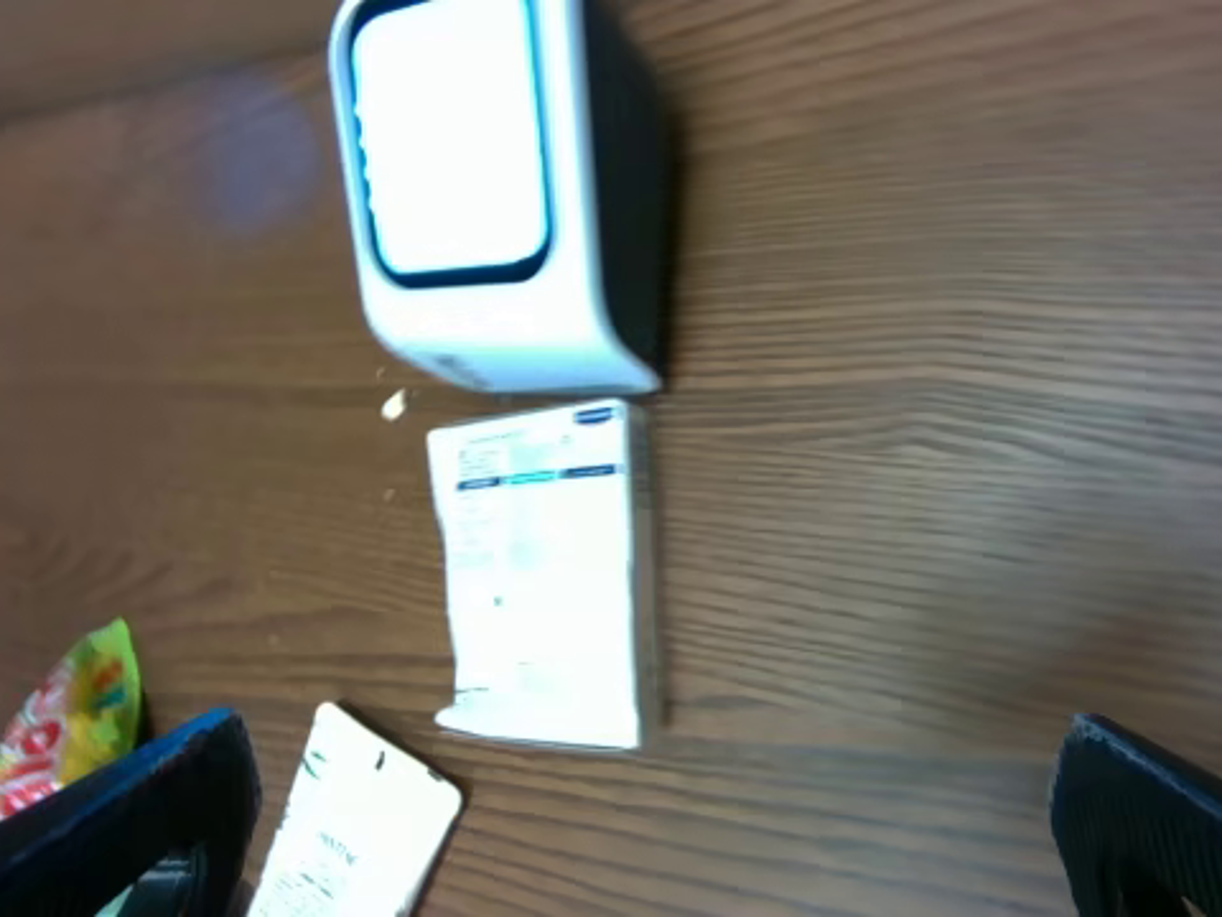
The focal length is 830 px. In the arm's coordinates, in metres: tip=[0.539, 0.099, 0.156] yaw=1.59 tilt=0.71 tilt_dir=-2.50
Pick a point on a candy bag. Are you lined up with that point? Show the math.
Candy bag: at (72, 734)
Where the gripper would land if it went straight down: (902, 641)
Error right in the picture ≈ -0.359 m
Error up in the picture ≈ -0.056 m
Picture right, in the arm's axes = (cos(yaw), sin(yaw)) = (cos(1.59), sin(1.59)) = (-0.019, 1.000)
Picture up, in the arm's axes = (-sin(yaw), cos(yaw)) = (-1.000, -0.019)
Move = error right × picture right + error up × picture up = -0.359 × (-0.019, 1.000) + (-0.056) × (-1.000, -0.019) = (0.063, -0.358) m
New position = tip + move = (0.539, 0.099) + (0.063, -0.358) = (0.602, -0.259) m
Length of the move = √(0.063² + (-0.358)²) = 0.364 m
Lined up (within 0.02 m)? 0.364 ≥ 0.02, so no
